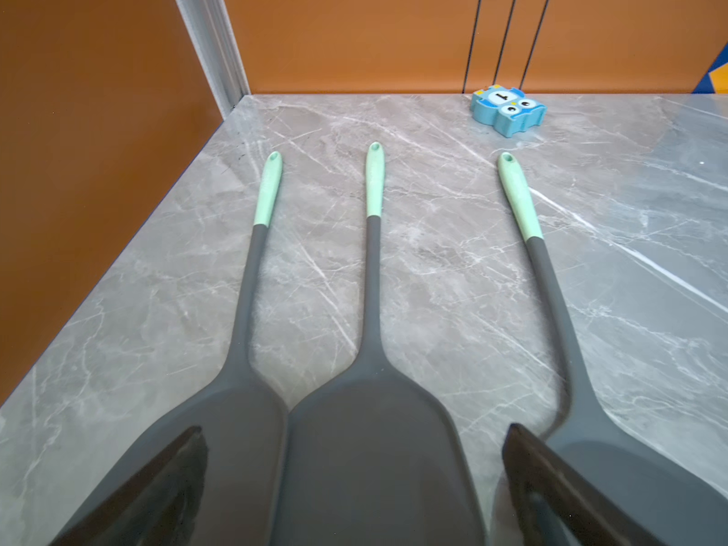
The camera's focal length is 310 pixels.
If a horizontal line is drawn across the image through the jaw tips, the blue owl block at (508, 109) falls above it.
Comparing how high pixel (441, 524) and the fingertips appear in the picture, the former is lower.
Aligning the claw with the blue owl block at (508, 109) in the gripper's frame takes 0.160 meters to the right and 0.082 meters up.
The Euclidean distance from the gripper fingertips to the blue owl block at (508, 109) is 0.347 meters.
